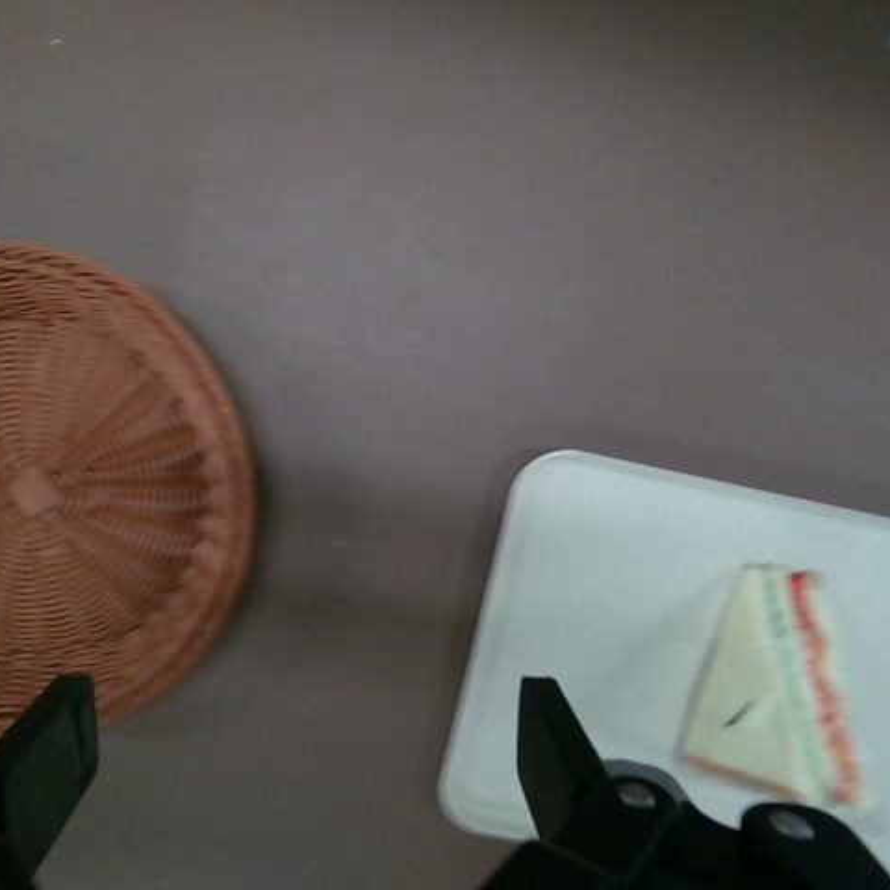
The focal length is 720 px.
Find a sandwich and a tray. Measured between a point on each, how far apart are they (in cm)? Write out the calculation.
Sandwich: pixel (770, 685), depth ≈ 45.5 cm
Tray: pixel (586, 594), depth ≈ 46.7 cm
Difference across the image ≈ 12.7 cm
Depth difference = 46.7 − 45.5 = 1.2 cm
Straight-line distance = √(difference across the image² + depth difference²) = √(12.7² + 1.2²) = 12.8 cm
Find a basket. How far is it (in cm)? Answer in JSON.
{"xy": [10, 483], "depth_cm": 45.3}
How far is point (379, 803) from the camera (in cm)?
48.9
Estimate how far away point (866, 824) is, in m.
0.482
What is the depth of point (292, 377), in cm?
45.6
